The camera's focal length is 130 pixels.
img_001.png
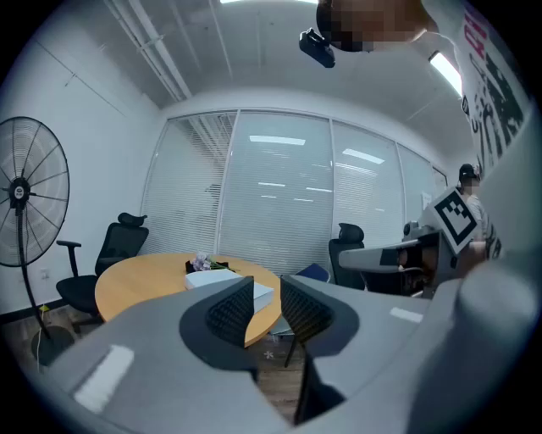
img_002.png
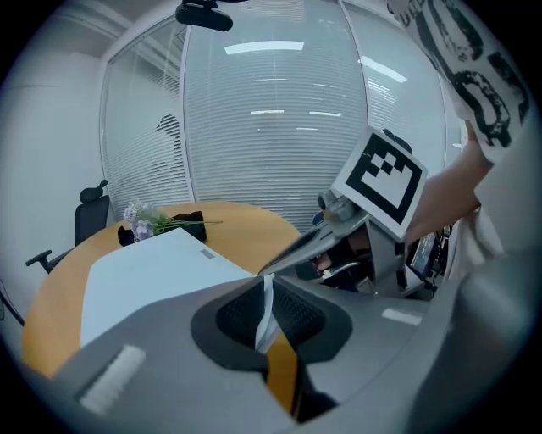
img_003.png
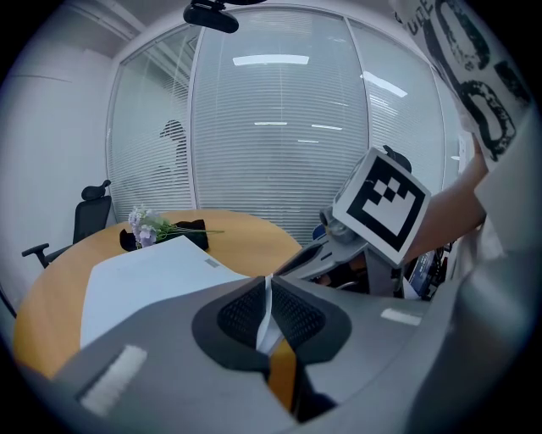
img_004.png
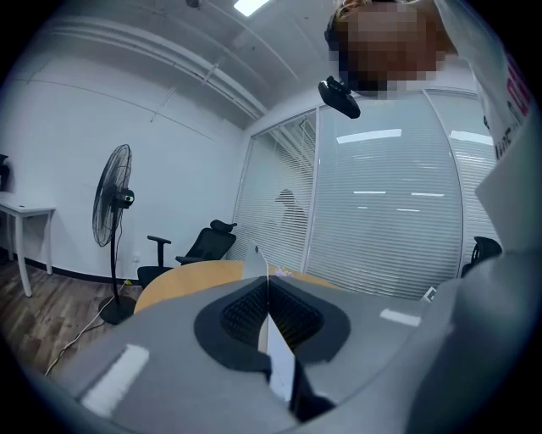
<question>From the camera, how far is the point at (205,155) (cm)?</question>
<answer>about 155 centimetres</answer>
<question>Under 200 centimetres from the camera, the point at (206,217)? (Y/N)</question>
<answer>Y</answer>
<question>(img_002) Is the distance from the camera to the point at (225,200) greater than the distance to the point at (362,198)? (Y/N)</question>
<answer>Y</answer>
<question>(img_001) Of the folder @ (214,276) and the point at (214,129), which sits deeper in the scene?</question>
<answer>the point at (214,129)</answer>
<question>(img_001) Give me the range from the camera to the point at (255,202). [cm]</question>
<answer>about 120 centimetres</answer>
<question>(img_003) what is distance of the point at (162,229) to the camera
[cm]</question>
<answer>about 32 centimetres</answer>
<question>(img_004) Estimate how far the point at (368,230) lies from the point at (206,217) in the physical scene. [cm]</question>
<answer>about 171 centimetres</answer>
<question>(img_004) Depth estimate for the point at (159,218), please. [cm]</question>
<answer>about 119 centimetres</answer>
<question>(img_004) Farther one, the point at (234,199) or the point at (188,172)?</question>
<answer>the point at (234,199)</answer>
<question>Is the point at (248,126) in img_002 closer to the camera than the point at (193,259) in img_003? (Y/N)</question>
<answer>N</answer>
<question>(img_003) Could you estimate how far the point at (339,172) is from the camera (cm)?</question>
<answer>about 68 centimetres</answer>
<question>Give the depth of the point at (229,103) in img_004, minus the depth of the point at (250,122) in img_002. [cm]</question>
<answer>115 centimetres</answer>
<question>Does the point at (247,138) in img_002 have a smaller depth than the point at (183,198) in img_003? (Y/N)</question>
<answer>Y</answer>
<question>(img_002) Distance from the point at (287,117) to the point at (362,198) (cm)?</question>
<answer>about 72 centimetres</answer>
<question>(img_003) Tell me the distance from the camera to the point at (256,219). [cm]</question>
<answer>about 60 centimetres</answer>
